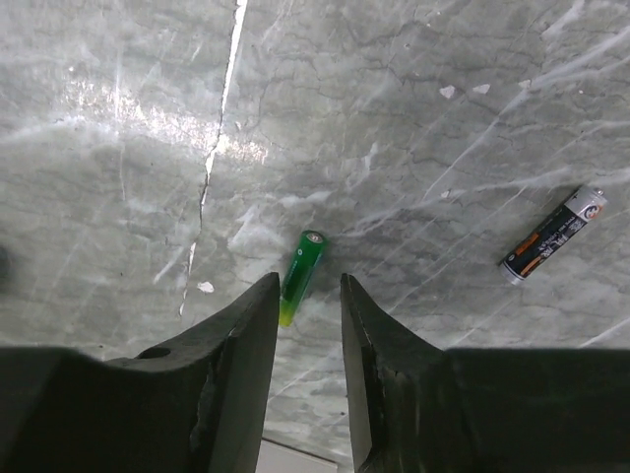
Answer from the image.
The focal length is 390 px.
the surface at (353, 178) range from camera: 14.0 centimetres
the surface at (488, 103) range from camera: 12.5 centimetres
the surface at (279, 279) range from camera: 15.8 centimetres
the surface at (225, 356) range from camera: 7.5 centimetres
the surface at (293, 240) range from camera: 15.4 centimetres
